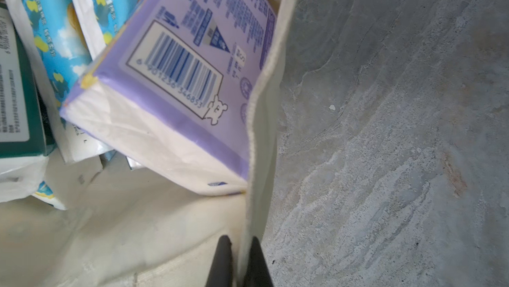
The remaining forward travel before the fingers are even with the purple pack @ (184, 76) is 4.0 centimetres.
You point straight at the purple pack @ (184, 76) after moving 2.4 centimetres to the left and 5.7 centimetres up.
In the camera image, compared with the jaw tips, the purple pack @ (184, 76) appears higher.
